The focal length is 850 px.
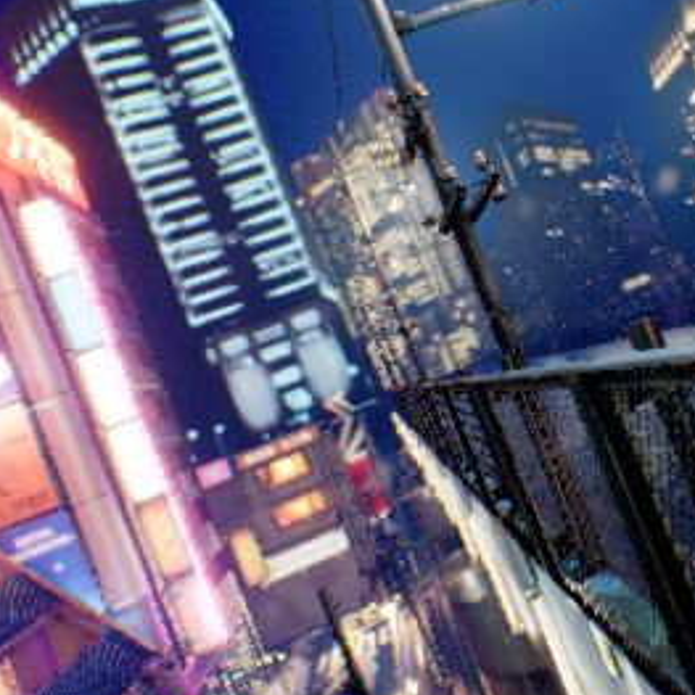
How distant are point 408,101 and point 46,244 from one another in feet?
114

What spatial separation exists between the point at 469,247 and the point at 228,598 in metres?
43.9

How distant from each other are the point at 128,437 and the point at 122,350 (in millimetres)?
14848

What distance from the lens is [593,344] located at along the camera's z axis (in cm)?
5701

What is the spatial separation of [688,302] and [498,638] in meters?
27.6

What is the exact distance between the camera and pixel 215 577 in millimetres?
52915

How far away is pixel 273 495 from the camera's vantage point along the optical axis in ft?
207

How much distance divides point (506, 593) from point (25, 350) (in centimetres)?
3055

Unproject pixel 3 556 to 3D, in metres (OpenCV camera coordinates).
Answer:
(-11.58, 7.32, 34.26)

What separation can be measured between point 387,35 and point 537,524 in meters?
5.50

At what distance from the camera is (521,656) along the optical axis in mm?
14675

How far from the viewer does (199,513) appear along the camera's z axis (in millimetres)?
53122

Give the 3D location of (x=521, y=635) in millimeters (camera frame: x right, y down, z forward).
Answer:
(3129, 5016, 14696)

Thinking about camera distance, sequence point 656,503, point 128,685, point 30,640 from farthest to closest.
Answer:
1. point 30,640
2. point 128,685
3. point 656,503

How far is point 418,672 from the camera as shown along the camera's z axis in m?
41.6

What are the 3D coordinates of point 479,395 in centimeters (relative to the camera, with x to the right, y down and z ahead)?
(75, 26, 461)

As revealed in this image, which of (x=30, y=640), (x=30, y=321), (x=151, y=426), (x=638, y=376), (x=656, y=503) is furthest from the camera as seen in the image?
(x=151, y=426)

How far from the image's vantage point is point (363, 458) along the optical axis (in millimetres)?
64362

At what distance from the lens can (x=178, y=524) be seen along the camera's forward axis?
39573 millimetres

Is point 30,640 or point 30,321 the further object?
point 30,321

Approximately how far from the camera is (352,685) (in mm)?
17288
